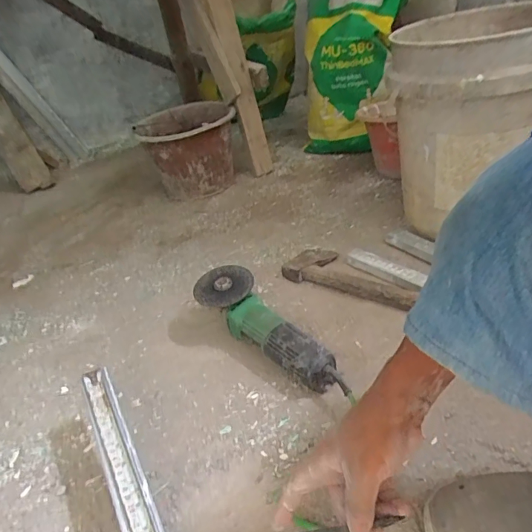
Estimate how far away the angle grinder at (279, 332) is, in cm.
67.7
